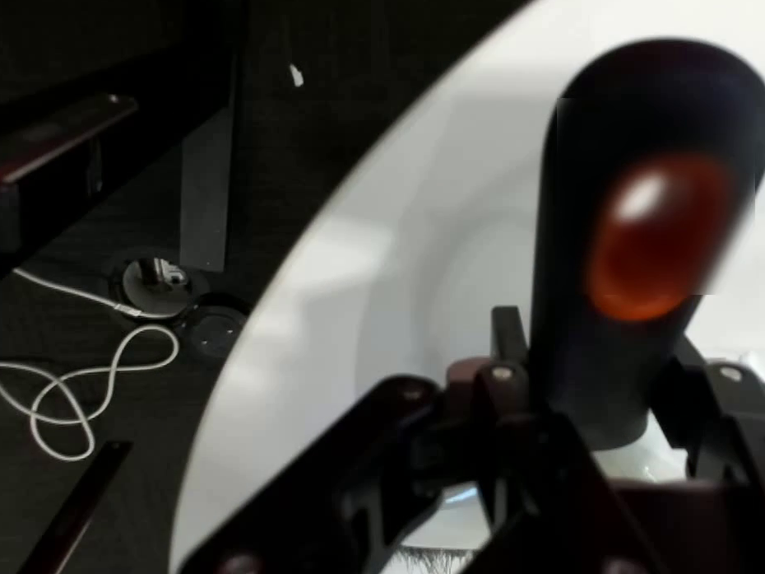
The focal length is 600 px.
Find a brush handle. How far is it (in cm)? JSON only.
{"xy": [645, 378], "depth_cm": 13.1}
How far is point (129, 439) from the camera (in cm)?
119.9
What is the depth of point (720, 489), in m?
0.095
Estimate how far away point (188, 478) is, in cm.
28.6
